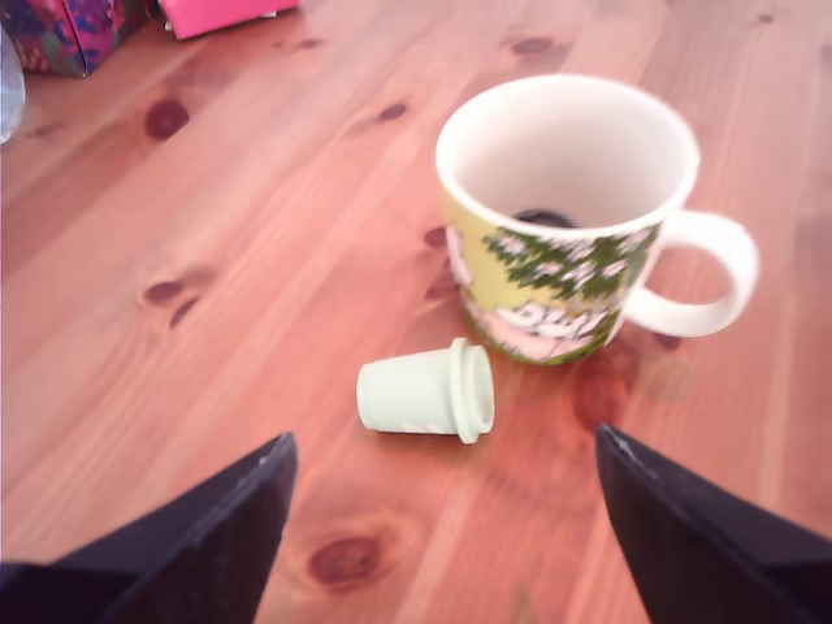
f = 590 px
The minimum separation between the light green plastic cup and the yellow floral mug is 13mm.
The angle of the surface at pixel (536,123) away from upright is 18 degrees.
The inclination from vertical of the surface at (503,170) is 15 degrees.
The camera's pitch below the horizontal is 52 degrees.
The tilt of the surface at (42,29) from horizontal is 89 degrees.
